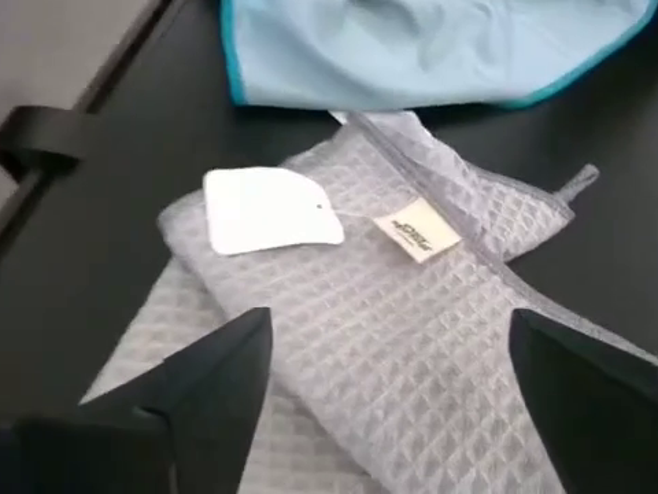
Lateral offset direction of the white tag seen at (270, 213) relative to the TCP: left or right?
Left.
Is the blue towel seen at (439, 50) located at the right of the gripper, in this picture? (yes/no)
Yes.
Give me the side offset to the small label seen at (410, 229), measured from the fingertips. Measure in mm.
12 millimeters to the right.
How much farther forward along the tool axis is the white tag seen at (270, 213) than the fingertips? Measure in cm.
Around 6.4 centimeters.
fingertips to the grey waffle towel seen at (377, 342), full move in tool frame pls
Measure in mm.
2 millimeters to the left, 26 millimeters down and 33 millimeters forward.
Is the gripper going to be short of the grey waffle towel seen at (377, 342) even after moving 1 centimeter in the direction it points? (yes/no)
Yes.
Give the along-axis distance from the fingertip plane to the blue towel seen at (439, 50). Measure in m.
Around 0.181 meters.
